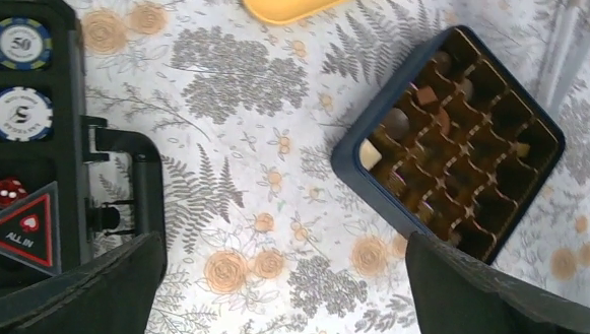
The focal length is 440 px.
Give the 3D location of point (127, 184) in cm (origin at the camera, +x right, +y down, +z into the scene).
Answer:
(-14.7, 1.5, 38.0)

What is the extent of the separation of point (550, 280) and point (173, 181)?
0.451 metres

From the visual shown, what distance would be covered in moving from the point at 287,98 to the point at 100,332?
351 millimetres

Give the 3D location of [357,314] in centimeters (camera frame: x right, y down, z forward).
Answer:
(6.4, 15.0, 43.7)

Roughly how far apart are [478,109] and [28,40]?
410 millimetres

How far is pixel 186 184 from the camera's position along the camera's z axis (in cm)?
39.5

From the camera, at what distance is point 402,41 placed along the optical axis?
0.473 metres

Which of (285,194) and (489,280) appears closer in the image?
(489,280)

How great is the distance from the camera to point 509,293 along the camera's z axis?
0.287ft

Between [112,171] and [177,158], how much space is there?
5.6 cm

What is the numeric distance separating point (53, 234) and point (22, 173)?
50mm

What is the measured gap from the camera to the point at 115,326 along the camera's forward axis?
0.105 meters

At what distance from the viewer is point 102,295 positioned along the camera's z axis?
99 mm

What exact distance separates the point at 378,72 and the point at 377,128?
0.258 feet

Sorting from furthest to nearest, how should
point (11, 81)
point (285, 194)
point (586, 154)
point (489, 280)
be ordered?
point (586, 154) > point (285, 194) > point (11, 81) > point (489, 280)

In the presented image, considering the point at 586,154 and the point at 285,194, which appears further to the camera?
the point at 586,154

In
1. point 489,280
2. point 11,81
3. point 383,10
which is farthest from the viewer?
point 383,10

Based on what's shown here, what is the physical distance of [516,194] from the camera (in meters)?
0.450

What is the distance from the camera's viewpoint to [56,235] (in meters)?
0.316

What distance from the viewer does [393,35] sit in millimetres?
470

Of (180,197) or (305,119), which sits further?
(305,119)

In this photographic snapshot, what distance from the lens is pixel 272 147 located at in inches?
16.61

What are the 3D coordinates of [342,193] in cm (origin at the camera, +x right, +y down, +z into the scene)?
(4.8, 2.7, 44.0)
